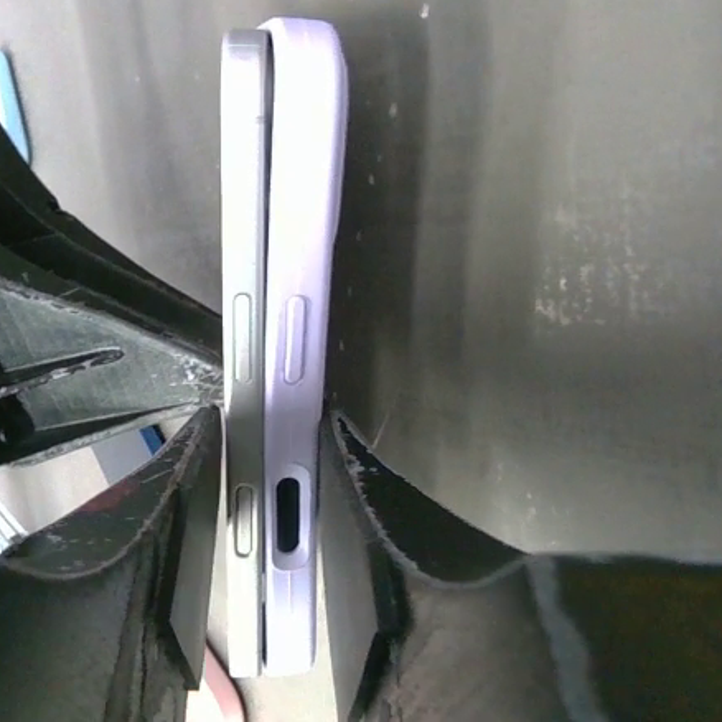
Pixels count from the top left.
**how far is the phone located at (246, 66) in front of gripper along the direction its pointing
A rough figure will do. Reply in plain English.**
The along-axis distance from the fingertips to the phone located at (246, 66) works out to 3cm.

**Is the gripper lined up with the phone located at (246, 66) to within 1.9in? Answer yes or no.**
No.

